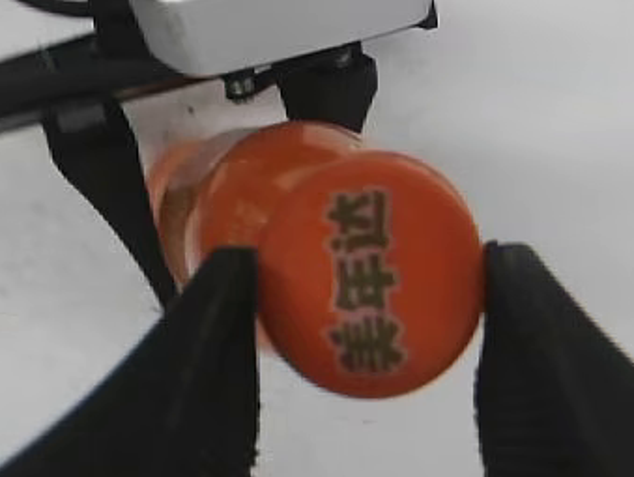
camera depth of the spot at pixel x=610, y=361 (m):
0.089
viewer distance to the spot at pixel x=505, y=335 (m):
0.101
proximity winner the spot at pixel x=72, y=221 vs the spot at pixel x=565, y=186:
spot at pixel x=72, y=221
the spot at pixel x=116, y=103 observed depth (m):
0.283
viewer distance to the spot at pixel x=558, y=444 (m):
0.081
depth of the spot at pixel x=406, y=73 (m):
0.432
